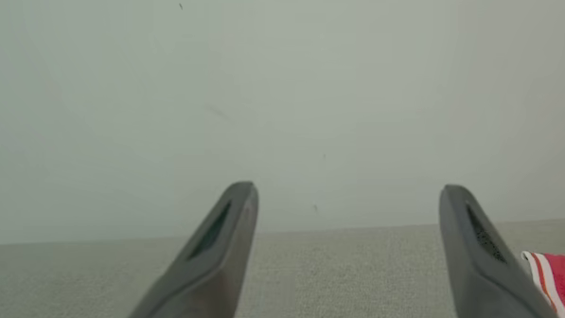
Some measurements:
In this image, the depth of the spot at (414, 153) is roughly 443 mm.
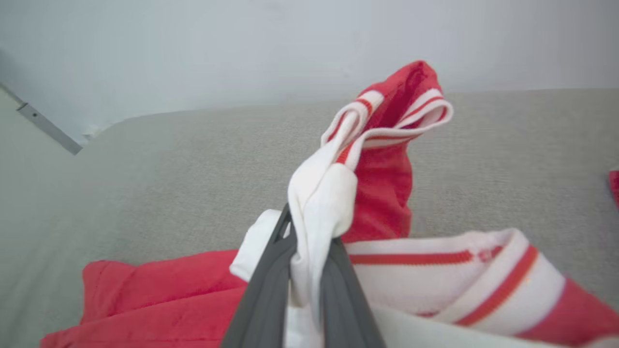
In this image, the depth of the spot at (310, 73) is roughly 591 mm.
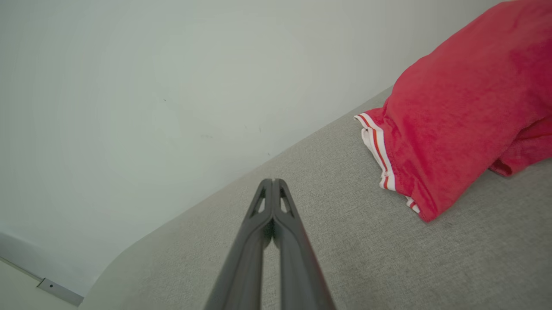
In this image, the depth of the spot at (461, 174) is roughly 149 mm.
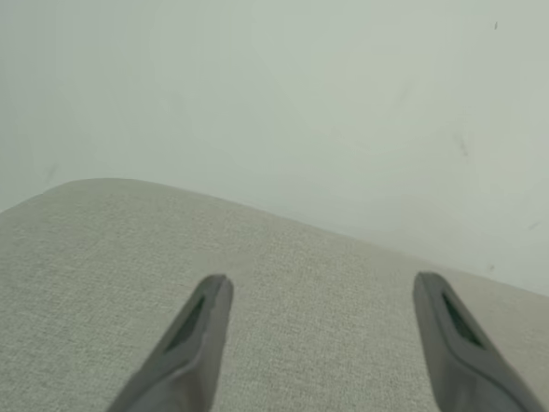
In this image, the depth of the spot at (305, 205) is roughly 680 mm.
